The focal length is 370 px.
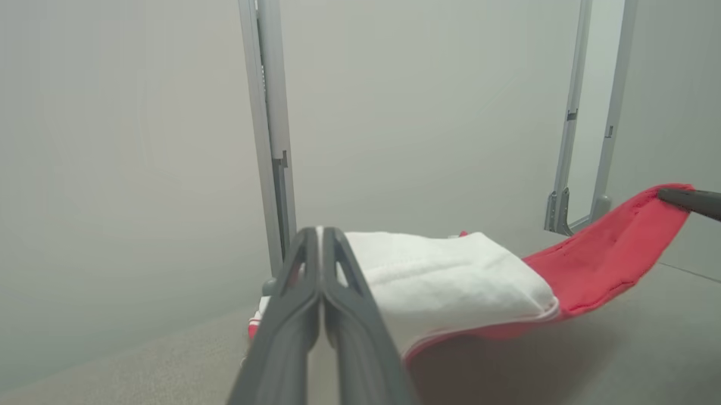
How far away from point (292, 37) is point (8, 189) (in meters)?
0.50

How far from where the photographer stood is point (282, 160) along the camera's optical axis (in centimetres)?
70.7

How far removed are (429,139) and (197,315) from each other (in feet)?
2.08

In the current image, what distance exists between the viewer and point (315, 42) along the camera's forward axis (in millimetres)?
687

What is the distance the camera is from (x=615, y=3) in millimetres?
1085

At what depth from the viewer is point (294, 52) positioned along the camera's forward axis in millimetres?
670

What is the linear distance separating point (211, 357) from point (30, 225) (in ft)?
1.23

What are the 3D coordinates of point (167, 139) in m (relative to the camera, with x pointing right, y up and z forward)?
(-0.308, 0.101, 0.572)

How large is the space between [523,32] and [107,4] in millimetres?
939

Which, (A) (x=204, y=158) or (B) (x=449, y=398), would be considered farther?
(A) (x=204, y=158)

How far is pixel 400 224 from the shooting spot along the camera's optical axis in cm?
92.0

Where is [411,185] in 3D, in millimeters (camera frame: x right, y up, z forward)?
(121, 40, 911)

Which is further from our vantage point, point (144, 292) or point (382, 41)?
point (382, 41)

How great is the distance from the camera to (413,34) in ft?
2.63

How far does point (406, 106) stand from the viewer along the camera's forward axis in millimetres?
841

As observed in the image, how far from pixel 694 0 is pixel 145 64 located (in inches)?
47.29

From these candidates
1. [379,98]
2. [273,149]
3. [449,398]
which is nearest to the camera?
[449,398]

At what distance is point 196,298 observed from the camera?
2.159 ft

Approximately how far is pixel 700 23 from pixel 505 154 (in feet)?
1.69

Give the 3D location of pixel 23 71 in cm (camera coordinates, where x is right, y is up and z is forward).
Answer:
(-44.2, 17.4, 44.2)

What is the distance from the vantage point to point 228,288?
0.69 meters

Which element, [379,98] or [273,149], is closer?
[273,149]

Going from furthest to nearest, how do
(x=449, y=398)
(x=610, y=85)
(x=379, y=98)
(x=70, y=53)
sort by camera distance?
(x=610, y=85) > (x=379, y=98) > (x=70, y=53) > (x=449, y=398)
